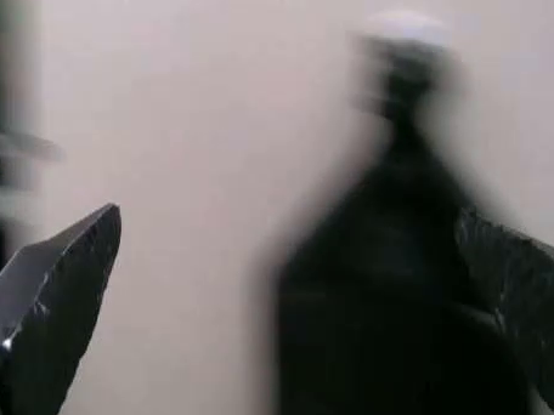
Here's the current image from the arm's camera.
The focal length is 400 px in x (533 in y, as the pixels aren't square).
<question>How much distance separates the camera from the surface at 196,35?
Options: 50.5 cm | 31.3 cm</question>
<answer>50.5 cm</answer>
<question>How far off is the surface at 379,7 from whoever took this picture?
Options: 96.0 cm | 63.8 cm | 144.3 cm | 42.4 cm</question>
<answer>42.4 cm</answer>
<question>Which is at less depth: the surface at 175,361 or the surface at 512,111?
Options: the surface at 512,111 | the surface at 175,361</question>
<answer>the surface at 512,111</answer>
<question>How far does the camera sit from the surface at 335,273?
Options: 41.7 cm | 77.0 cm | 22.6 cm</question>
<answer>41.7 cm</answer>
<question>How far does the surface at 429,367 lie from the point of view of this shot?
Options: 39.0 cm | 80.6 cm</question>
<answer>39.0 cm</answer>
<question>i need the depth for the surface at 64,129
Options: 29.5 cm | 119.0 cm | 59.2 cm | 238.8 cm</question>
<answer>59.2 cm</answer>
